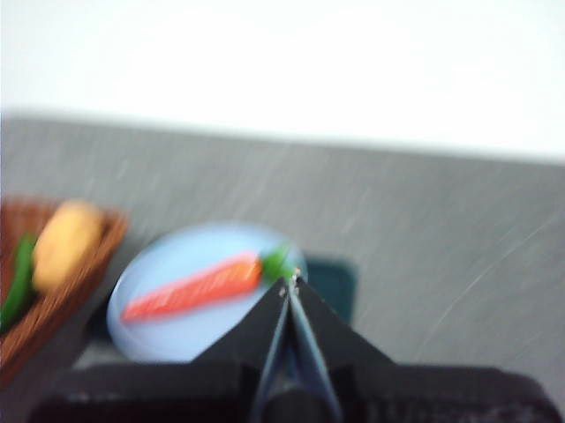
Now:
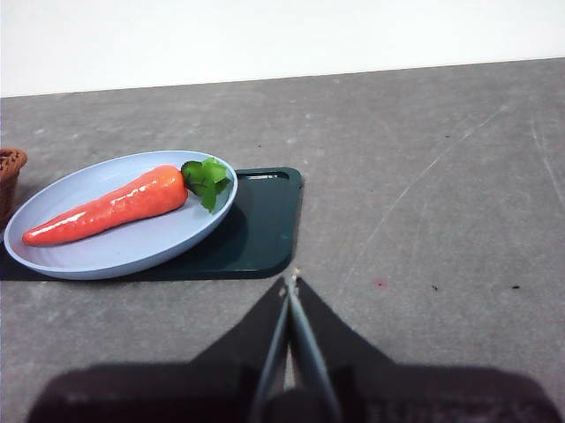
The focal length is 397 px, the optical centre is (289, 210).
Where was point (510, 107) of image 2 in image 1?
[558, 219]
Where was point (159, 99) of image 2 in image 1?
[229, 146]
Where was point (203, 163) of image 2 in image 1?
[277, 260]
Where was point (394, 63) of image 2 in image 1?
[451, 141]
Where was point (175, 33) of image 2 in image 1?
[251, 87]
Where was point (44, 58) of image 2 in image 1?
[130, 90]
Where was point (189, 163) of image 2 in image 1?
[265, 257]
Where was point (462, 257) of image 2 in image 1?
hidden
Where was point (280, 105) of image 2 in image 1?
[339, 174]
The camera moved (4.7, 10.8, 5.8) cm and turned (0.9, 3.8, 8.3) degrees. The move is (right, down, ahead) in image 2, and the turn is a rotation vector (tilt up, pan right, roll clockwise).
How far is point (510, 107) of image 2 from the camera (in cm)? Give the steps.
In image 1: (558, 219)
Lens distortion: small
With the camera's turn undone = (558, 219) rotated by (-0.9, -3.8, -8.3) degrees = (520, 189)
Disparity in y = 189 - 107 = 82 px
Pixels from centre = 189 - 210 = -21 px
Depth = (focal length · move down - pixels from centre · move ahead) / disparity = (397 · 10.8 - (-21) · 5.8) / 82 = (4287.6 - (-121.8)) / 82 = 4409.4 / 82 = 53.8 cm
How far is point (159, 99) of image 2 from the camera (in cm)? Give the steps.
In image 1: (229, 146)
Lens distortion: small
With the camera's turn undone = (229, 146) rotated by (-0.9, -3.8, -8.3) degrees = (194, 163)
Disparity in y = 163 - 99 = 64 px
Pixels from centre = 163 - 210 = -47 px
Depth = (focal length · move down - pixels from centre · move ahead) / disparity = (397 · 10.8 - (-47) · 5.8) / 64 = (4287.6 - (-272.6)) / 64 = 4560.2 / 64 = 71.3 cm
